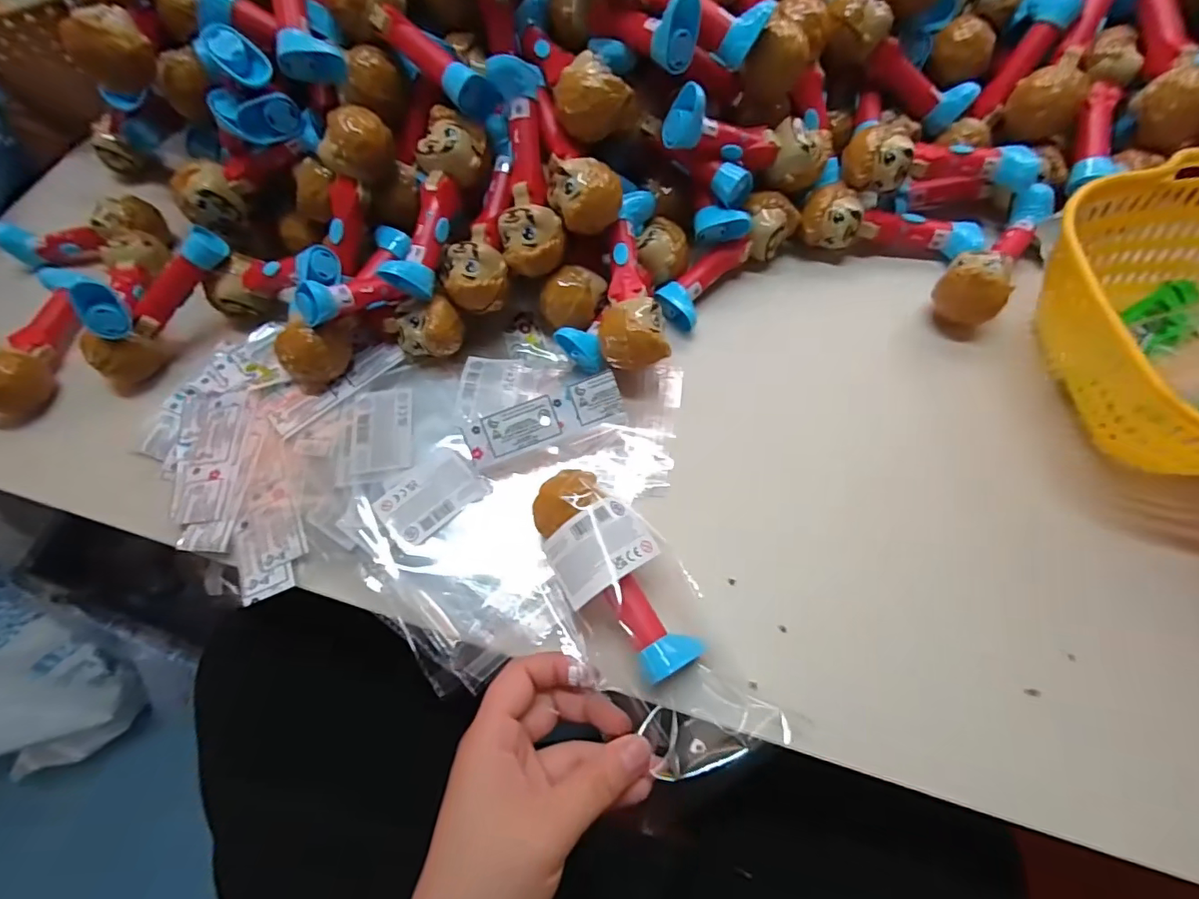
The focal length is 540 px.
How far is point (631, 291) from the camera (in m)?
0.345
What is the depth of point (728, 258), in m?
0.369
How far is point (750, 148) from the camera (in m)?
0.346
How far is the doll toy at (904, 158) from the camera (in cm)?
37.9
